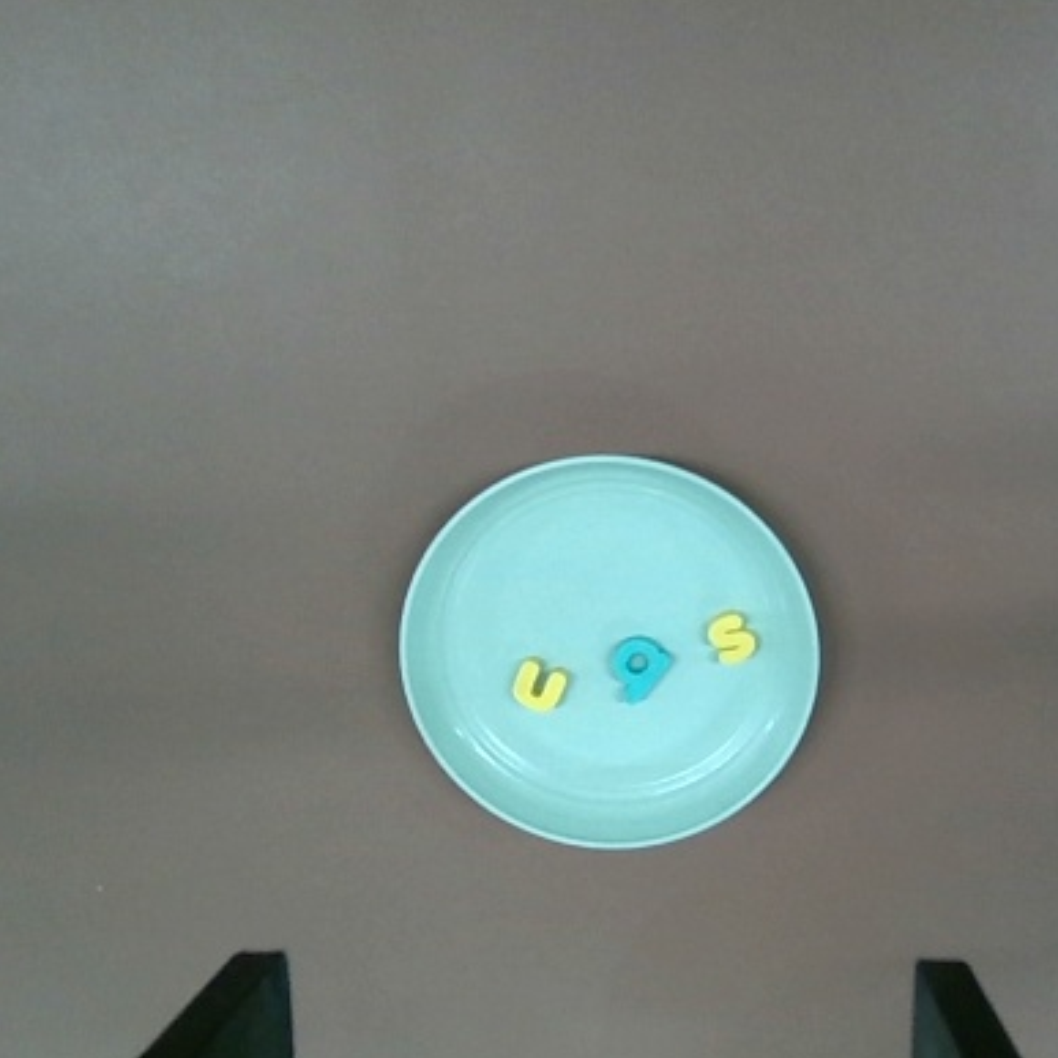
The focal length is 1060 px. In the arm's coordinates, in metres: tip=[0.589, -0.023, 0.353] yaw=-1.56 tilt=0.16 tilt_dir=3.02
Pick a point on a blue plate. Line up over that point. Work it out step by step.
Blue plate: pixel (611, 641)
Going straight down, the gripper lands at: (666, 524)
Offset right in the picture ~ -0.028 m
Offset up in the picture ~ -0.060 m
Picture right, in the arm's axes = (cos(yaw), sin(yaw)) = (cos(-1.56), sin(-1.56)) = (0.011, -1.000)
Picture up, in the arm's axes = (-sin(yaw), cos(yaw)) = (1.000, 0.011)
Move = offset right * picture right + offset up * picture up = -0.028 * (0.011, -1.000) + (-0.060) * (1.000, 0.011) = (-0.060, 0.027) m
Target = tip + move = (0.589, -0.023) + (-0.060, 0.027) = (0.529, 0.004) m
Distance to move = sqrt((-0.060)**2 + 0.027**2) = 0.066 m
Lined up to begin with (within 0.02 m)? 0.066 >= 0.02, so no
